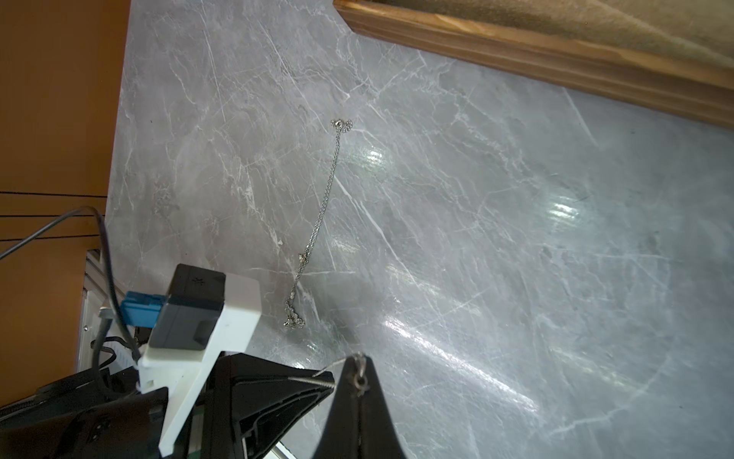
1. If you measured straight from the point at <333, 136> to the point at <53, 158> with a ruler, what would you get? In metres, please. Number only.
0.499
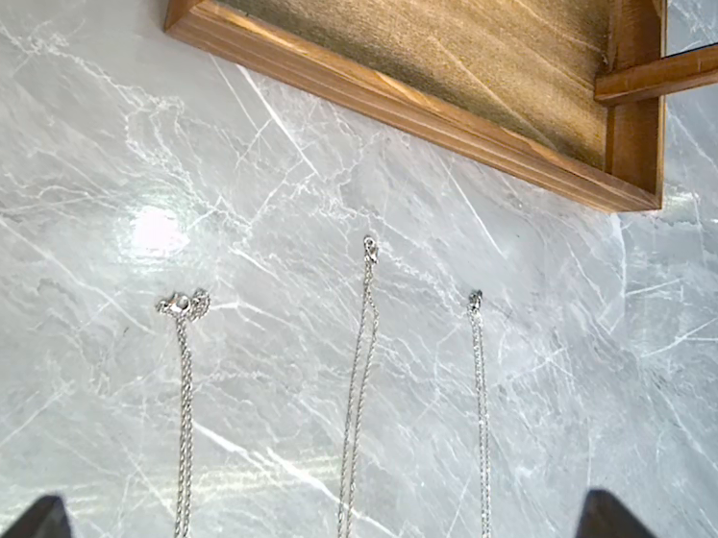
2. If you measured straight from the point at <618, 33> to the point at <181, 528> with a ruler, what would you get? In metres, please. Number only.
0.378
